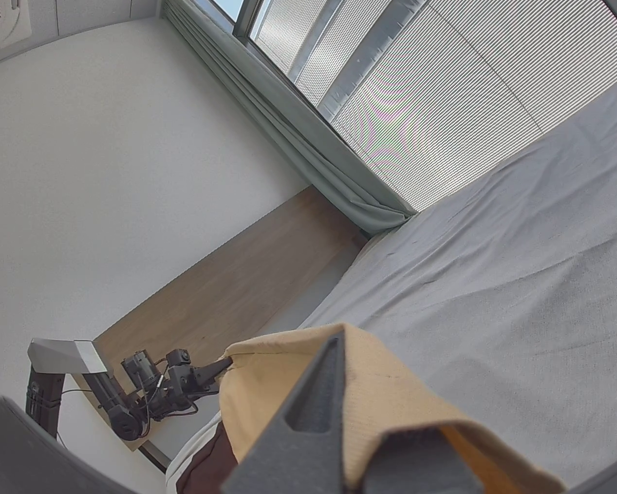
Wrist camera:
- distance from camera to the spot at (251, 120)?
A) 32.6 cm B) 152.6 cm C) 329.9 cm D) 70.5 cm
- B)
- What depth does the camera see the spot at (254, 310) at?
A) 109.4 cm B) 57.3 cm C) 209.1 cm D) 399.4 cm
- A)
- Please report the distance between the lens and the spot at (318, 308).
A) 108.1 cm B) 58.5 cm
- A)
- Estimate the true distance between the spot at (161, 256) and the spot at (470, 126).
A) 530.0 cm B) 274.9 cm C) 142.6 cm D) 1021.9 cm
- C)
- What's the 3D distance the spot at (318, 308) to the spot at (251, 120)?
A) 124.0 cm B) 82.3 cm
- A)
- Determine whether the spot at (470, 126) is positioned at a distance of less than 34 cm from the camera.
A) No B) Yes
- A)
